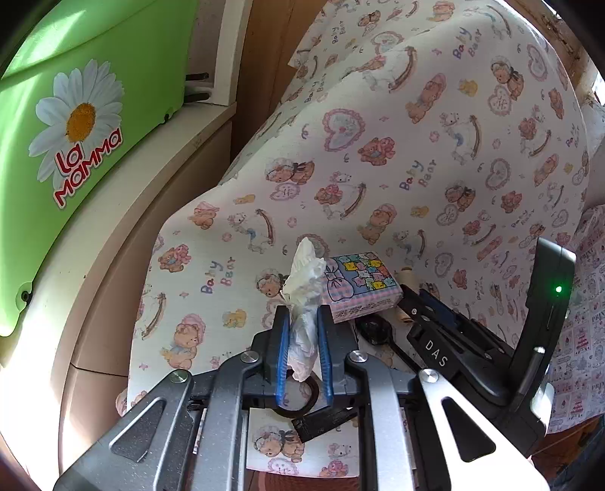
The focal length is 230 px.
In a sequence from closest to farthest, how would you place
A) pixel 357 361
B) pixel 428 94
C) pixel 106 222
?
pixel 357 361 → pixel 428 94 → pixel 106 222

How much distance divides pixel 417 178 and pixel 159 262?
0.811ft

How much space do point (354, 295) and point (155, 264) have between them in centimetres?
17.7

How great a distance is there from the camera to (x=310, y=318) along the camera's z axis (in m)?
0.115

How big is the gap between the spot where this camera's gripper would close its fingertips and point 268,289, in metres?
0.070

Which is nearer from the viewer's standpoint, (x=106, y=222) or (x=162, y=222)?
(x=106, y=222)

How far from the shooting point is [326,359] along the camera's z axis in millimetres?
81

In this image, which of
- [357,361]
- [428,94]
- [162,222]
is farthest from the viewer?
[162,222]

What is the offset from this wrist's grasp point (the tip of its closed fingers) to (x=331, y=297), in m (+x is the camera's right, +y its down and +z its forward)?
(0.022, -0.002, 0.035)

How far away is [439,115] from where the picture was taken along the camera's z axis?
0.138 metres

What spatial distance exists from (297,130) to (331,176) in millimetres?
58

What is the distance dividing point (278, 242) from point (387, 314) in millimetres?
128

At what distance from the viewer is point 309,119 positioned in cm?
13.6

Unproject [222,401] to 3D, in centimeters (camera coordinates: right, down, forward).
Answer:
(-2.4, 4.6, 5.7)

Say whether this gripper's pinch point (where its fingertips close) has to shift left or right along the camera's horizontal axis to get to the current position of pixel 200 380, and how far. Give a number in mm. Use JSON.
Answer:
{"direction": "left", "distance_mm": 37}

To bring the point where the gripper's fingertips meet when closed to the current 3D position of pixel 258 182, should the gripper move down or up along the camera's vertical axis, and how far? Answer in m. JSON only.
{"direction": "up", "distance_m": 0.088}

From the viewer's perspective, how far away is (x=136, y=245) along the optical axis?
21.0 cm

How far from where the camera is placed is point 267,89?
0.422 meters

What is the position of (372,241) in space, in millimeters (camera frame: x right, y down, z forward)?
(76, -11, 237)

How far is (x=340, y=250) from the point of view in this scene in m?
0.231

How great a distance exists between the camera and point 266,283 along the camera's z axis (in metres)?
0.196

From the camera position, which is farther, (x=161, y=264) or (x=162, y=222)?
(x=162, y=222)

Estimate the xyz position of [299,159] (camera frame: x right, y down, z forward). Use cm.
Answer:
(-0.1, -6.6, 15.6)

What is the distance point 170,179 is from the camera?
24.4cm

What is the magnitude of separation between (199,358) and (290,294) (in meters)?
0.095

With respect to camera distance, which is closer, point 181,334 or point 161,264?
point 181,334

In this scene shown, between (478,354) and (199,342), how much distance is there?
0.635 feet
